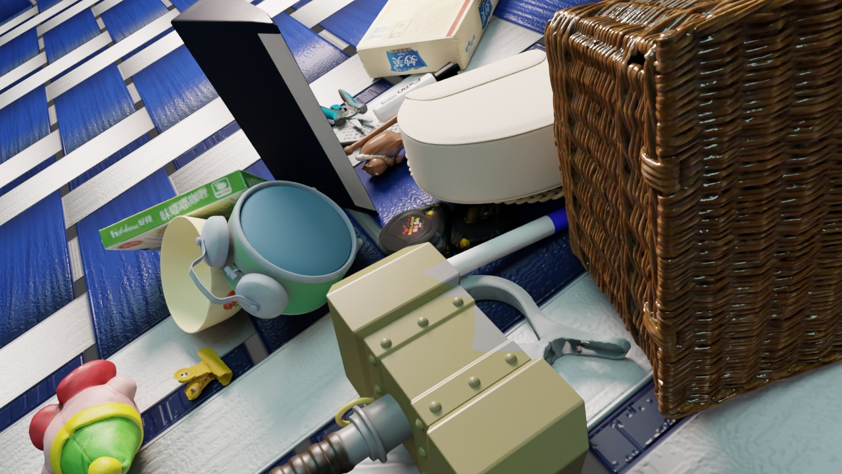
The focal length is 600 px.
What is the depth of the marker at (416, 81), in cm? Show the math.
Edges: (376, 117), (455, 63)
Physical size across the view ≈ 12.5 cm
Size in the image = √((455 - 376)² + (117 - 63)²) = 96 px
Depth = focal length · physical size / size in the image = 600 · 12.5 / 96 = 78.1 cm
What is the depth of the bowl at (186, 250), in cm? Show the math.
Edges: (170, 221), (213, 326)
Physical size across the view ≈ 11.8 cm
Size in the image = √((213 - 170)² + (326 - 221)²) = 113 px
Depth = focal length · physical size / size in the image = 600 · 11.8 / 113 = 62.7 cm
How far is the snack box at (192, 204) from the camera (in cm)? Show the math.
Edges: (106, 249), (265, 180)
Physical size across the view ≈ 19.8 cm
Size in the image = √((265 - 106)² + (249 - 180)²) = 173 px
Depth = focal length · physical size / size in the image = 600 · 19.8 / 173 = 68.7 cm
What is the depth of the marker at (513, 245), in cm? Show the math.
Edges: (454, 268), (567, 216)
Physical size across the view ≈ 11.1 cm
Size in the image = √((567 - 454)² + (268 - 216)²) = 124 px
Depth = focal length · physical size / size in the image = 600 · 11.1 / 124 = 53.7 cm
